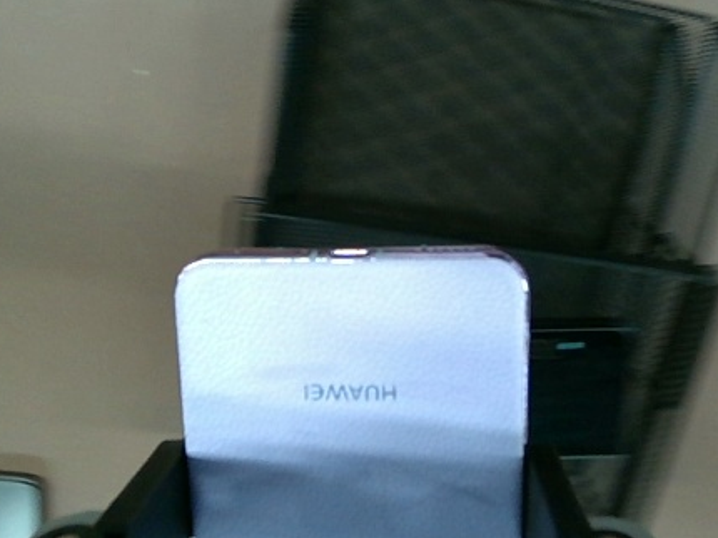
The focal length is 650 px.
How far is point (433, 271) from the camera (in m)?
0.13
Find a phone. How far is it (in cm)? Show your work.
Position in the image: (356, 376)
Endpoints: (185, 437), (524, 434)
Size in the image = sqrt((524 - 185)^2 + (437 - 434)^2) = 339 px
True size: about 7.4 cm
Depth = focal length * true size / size in the image = 650 * 7.4 / 339 = 14.2 cm
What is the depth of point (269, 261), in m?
0.14
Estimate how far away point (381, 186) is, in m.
0.47
